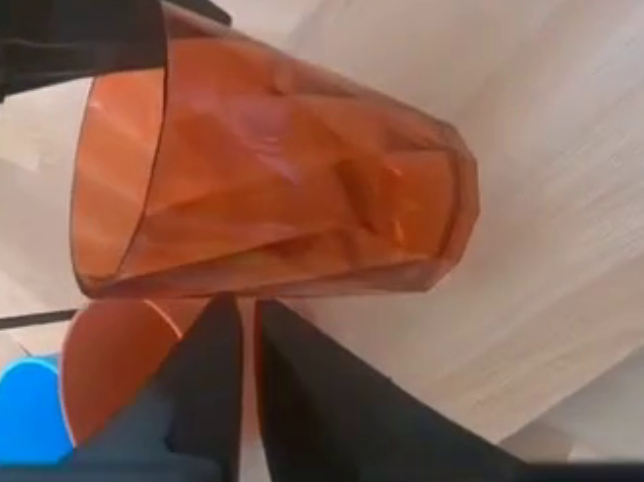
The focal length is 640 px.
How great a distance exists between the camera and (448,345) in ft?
0.915

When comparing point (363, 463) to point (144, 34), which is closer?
point (363, 463)

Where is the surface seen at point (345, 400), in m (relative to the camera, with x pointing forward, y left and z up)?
(0.074, -0.002, -0.018)

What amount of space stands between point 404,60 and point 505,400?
0.144m

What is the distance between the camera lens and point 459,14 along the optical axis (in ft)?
0.895

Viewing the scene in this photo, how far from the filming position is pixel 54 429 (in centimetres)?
32.0

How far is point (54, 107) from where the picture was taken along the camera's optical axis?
477mm

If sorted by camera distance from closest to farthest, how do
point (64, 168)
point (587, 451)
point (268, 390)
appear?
point (268, 390) < point (587, 451) < point (64, 168)

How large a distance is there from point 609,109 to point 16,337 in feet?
1.504

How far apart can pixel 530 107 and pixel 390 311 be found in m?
0.099

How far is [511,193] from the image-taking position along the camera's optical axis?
265 millimetres

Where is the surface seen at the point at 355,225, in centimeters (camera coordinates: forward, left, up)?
(18.9, -0.8, 0.5)

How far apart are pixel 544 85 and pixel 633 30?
0.032 m

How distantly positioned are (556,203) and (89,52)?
0.176m

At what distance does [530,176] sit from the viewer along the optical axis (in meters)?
0.262

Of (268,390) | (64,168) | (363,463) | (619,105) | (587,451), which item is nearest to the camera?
(363,463)

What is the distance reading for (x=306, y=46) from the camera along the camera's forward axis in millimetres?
308

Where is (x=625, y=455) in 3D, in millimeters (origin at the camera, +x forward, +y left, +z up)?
(286, -118, -85)

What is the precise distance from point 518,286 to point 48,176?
369mm

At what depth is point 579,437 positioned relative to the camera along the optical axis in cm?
29.5

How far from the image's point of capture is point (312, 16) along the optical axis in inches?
14.02

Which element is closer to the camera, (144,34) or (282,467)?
(282,467)
